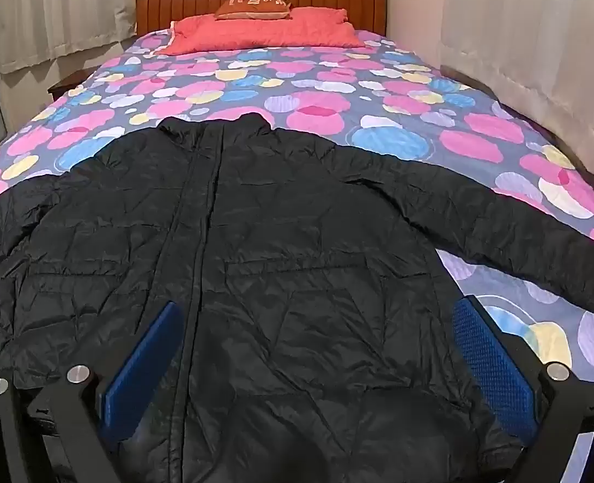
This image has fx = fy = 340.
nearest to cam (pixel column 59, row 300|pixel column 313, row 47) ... Pixel column 59, row 300
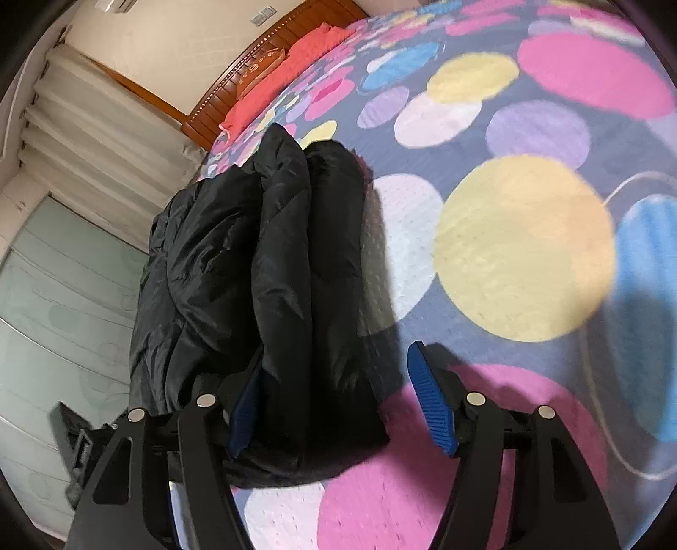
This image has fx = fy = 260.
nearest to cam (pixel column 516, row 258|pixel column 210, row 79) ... Pixel column 516, row 258
